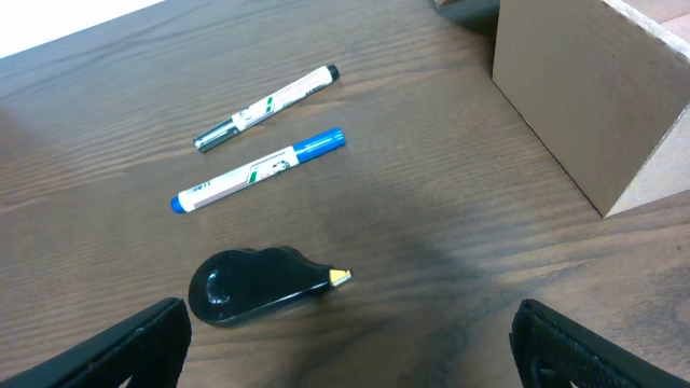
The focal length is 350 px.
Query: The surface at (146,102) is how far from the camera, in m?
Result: approx. 0.371 m
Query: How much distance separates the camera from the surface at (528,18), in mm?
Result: approx. 193 mm
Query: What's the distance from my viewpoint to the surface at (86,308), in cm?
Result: approx. 24.1 cm
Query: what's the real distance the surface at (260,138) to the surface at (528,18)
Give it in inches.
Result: approx. 8.2 in
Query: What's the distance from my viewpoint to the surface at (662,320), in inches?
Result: approx. 6.3 in
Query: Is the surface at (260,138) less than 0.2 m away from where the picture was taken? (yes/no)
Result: no
